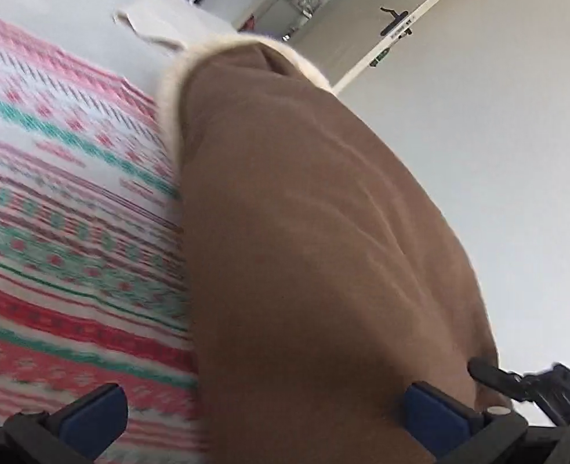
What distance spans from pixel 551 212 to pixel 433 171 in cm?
48.9

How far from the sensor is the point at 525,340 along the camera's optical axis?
3.775 ft

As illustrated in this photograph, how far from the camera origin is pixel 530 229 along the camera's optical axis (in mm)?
1252

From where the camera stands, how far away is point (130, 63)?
0.446 meters

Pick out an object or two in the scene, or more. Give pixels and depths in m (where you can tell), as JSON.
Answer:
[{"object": "open door", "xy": [420, 6], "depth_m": 1.762}, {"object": "large brown garment", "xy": [320, 252]}]

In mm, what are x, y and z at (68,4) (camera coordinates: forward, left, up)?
(455, 272, 306)

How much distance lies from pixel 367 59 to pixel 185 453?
2.015 m

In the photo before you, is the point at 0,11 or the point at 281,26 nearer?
the point at 0,11

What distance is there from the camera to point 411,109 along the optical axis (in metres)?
1.719

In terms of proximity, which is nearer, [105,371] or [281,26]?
[105,371]

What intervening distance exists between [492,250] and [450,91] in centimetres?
69.4

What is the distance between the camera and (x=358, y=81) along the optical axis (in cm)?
197.6

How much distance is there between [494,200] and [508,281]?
0.290 m

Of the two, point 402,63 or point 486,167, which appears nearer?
point 486,167

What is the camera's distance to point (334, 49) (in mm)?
2111

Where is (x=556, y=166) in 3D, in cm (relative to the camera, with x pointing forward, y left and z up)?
(124.1, -91.4, 24.6)

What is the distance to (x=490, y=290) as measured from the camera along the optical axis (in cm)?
128.6

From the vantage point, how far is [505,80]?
57.50 inches
